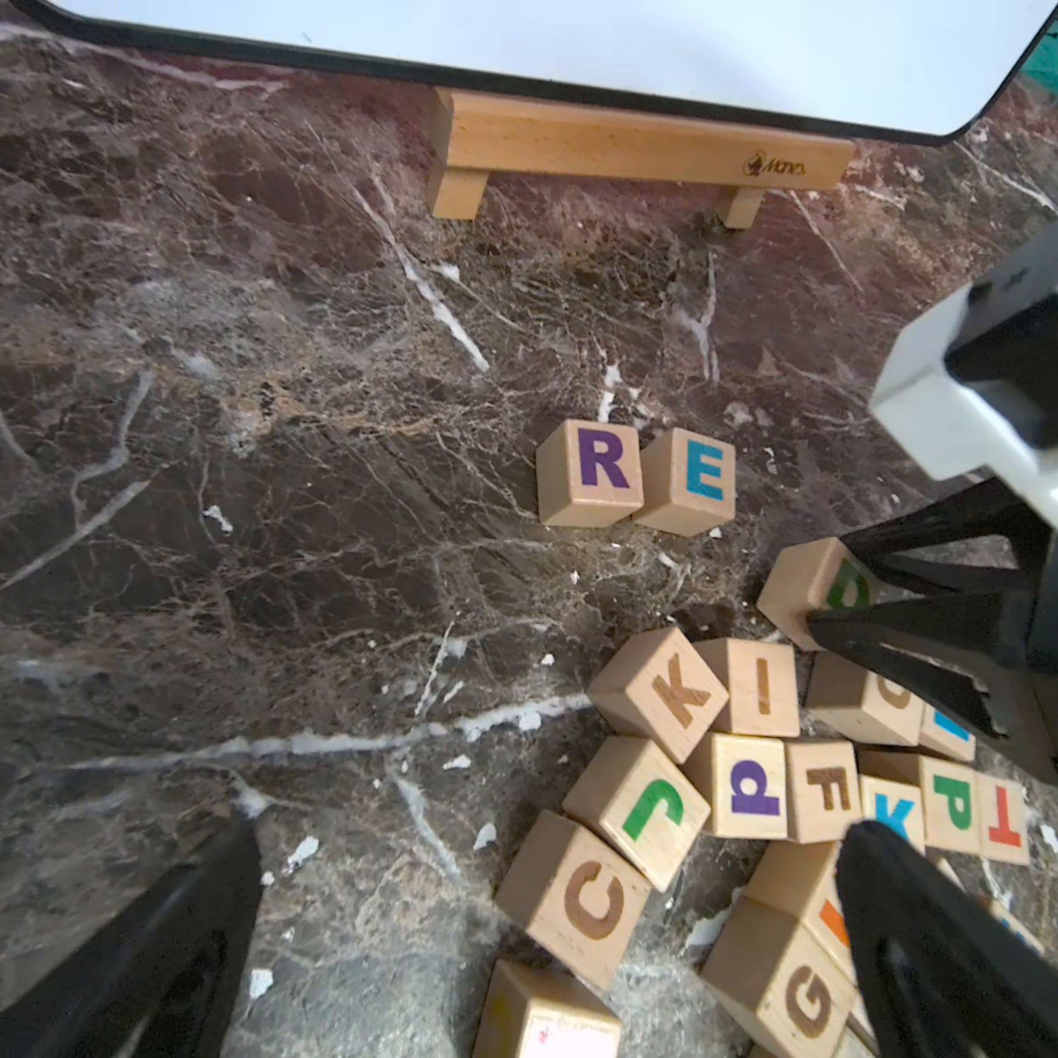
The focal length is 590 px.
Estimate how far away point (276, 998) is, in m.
0.161
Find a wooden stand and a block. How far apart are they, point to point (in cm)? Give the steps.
Wooden stand: pixel (492, 134), depth ~ 19.7 cm
Block: pixel (633, 795), depth ~ 18.1 cm
Offset in the image plane ~ 20.3 cm
Depth offset = 19.7 - 18.1 = 1.6 cm
Straight-line distance = sqrt(offset in the image plane**2 + depth offset**2) = sqrt(20.3**2 + 1.6**2) = 20.4 cm
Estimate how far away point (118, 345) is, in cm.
18.8
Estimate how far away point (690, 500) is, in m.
0.219
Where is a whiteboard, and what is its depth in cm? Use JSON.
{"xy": [845, 68], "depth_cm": 25.6}
